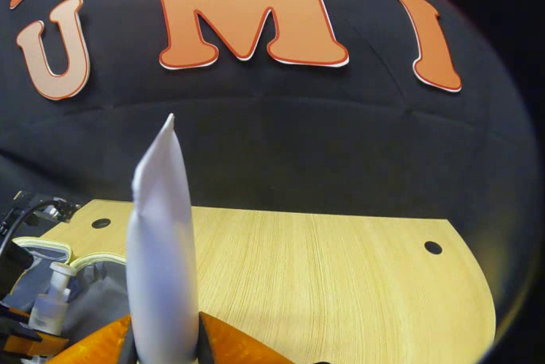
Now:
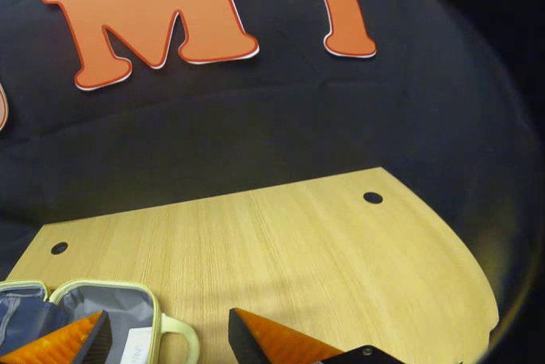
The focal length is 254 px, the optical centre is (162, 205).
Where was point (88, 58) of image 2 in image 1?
[176, 38]
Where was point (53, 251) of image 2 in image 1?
[94, 224]
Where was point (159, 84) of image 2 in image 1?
[242, 77]
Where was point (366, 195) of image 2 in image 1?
[426, 244]
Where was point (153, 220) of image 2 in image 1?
[205, 219]
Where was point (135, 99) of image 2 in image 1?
[216, 88]
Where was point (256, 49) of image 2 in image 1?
[346, 60]
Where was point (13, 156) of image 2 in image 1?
[83, 123]
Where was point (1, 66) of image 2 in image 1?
[90, 33]
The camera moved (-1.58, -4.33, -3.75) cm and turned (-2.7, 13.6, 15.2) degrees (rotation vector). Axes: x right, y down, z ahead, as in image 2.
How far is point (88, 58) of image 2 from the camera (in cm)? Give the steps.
Match in image 1: (176, 38)
Lens distortion: too large to triangulate
Estimated depth ≈ 39.2 cm
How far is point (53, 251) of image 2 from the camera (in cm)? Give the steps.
Match in image 1: (94, 224)
Lens distortion: too large to triangulate
Estimated depth ≈ 63.9 cm
